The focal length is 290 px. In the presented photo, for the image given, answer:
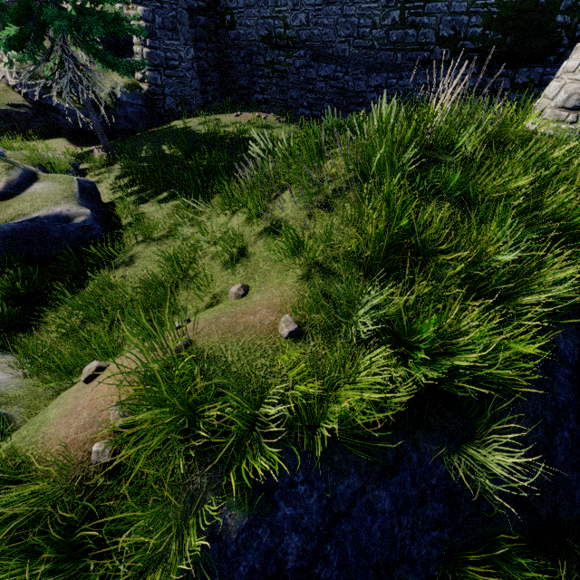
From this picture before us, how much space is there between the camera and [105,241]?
8.12 meters

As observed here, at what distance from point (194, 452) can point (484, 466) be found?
11.0 ft

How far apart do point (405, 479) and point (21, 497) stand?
3656 mm

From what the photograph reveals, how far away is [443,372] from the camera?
10.7 feet

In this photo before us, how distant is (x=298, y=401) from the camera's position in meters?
2.62

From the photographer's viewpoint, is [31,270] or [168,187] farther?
[168,187]

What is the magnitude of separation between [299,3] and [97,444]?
2079cm

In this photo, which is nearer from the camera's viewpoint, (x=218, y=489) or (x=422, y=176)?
(x=218, y=489)

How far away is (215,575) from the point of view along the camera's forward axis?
261 cm

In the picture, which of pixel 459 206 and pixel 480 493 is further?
pixel 459 206

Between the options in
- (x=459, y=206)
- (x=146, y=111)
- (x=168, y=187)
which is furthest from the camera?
(x=146, y=111)

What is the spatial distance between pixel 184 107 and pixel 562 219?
18.8m

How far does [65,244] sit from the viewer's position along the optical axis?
25.4 ft

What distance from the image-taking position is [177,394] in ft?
8.92

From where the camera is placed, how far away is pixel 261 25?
16719 millimetres

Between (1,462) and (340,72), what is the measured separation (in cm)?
1937

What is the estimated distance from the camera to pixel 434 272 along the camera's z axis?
3.69 meters

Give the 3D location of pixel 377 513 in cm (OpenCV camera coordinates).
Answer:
(91, 233, 302)

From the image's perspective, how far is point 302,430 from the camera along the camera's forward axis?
286 cm

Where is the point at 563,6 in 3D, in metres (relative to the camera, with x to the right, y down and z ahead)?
(10.42, -10.80, 11.06)

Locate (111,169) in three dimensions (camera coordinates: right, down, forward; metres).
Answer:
(-7.40, -4.96, 11.98)

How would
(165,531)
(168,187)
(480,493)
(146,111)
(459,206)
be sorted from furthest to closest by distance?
1. (146,111)
2. (168,187)
3. (459,206)
4. (480,493)
5. (165,531)

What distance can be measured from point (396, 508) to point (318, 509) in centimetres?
95
